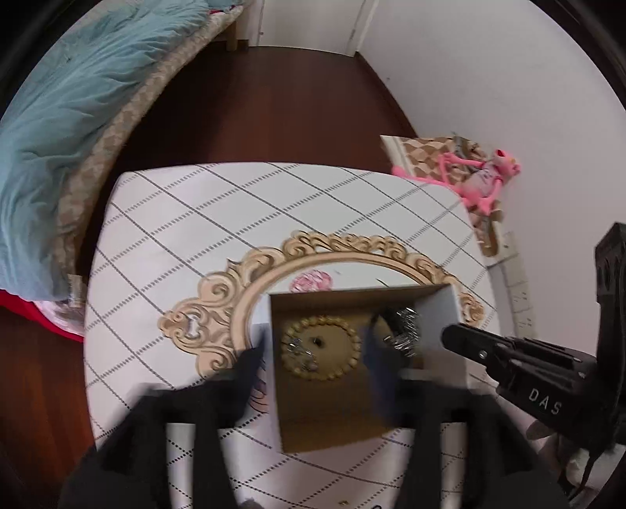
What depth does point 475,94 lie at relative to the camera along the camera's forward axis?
600mm

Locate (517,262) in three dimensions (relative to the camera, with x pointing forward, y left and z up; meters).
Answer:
(0.580, -0.660, 0.011)

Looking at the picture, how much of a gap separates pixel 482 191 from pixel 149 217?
0.84 metres

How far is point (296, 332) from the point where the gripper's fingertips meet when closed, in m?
0.10

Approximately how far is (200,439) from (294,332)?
175 millimetres

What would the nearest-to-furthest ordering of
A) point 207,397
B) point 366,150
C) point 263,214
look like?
1. point 207,397
2. point 263,214
3. point 366,150

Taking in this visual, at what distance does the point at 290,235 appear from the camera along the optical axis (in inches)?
10.63

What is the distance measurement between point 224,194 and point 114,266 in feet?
0.54

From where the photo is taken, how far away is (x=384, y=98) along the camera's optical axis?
50.40 inches

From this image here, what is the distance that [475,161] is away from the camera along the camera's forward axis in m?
0.63

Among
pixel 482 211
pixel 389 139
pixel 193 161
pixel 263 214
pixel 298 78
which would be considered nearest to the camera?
pixel 263 214

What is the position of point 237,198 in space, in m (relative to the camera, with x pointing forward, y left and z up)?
(0.273, 0.095, 0.082)

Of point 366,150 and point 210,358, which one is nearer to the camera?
point 210,358

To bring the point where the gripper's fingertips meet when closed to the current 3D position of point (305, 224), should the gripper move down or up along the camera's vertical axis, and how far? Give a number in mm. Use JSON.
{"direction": "up", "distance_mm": 84}

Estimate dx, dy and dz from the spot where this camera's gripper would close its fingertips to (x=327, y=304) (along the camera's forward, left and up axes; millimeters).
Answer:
(84, -11, 0)

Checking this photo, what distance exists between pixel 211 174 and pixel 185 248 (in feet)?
0.36

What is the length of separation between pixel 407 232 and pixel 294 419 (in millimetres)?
267

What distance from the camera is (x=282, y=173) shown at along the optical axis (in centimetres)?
30.0

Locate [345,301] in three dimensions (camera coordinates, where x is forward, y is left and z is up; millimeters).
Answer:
(211, -27, -31)

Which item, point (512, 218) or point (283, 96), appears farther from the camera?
point (283, 96)

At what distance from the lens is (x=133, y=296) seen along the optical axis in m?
0.20

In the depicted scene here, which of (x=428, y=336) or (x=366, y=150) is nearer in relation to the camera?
(x=428, y=336)

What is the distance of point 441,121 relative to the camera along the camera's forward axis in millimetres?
848

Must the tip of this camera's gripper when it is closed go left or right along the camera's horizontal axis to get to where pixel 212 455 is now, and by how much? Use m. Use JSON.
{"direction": "left", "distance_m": 0.028}

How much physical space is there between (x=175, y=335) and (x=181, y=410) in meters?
0.17

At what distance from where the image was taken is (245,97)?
102.0 cm

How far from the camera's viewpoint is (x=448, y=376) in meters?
0.20
